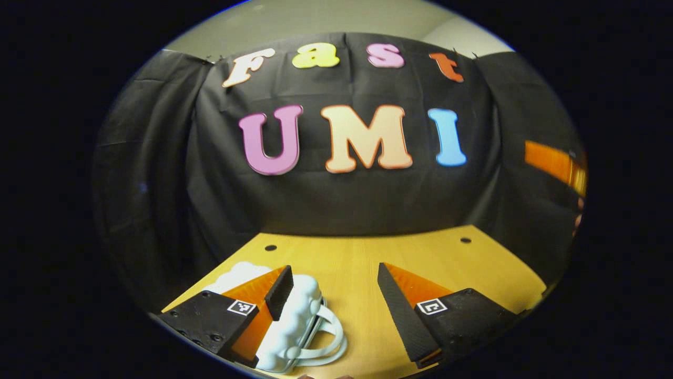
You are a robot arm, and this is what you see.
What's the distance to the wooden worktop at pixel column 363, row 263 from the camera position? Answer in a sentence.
The camera's distance to the wooden worktop at pixel column 363, row 263 comes out to 54.4 cm.
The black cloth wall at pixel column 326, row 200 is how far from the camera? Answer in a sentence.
The camera's distance to the black cloth wall at pixel column 326, row 200 comes out to 71.5 cm.
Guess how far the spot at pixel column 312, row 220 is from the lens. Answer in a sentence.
Measured from the camera, the spot at pixel column 312, row 220 is 75.2 cm away.
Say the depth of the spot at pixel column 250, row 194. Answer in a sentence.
In this image, the depth of the spot at pixel column 250, row 194 is roughly 72.4 cm.
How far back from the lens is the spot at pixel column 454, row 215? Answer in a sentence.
From the lens, the spot at pixel column 454, row 215 is about 69.5 cm away.
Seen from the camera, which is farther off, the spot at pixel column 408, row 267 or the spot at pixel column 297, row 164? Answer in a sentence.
Measured from the camera, the farther of the spot at pixel column 408, row 267 and the spot at pixel column 297, row 164 is the spot at pixel column 297, row 164.
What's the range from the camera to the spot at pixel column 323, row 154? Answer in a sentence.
The camera sees the spot at pixel column 323, row 154 at a depth of 65.3 cm.
